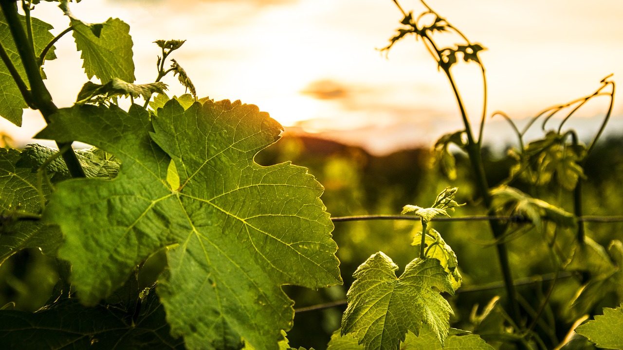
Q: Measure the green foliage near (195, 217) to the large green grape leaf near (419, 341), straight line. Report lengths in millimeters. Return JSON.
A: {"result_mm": 155}
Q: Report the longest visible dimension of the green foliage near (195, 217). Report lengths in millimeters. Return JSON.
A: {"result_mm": 168}
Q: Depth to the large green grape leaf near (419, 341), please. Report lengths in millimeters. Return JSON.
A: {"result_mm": 387}
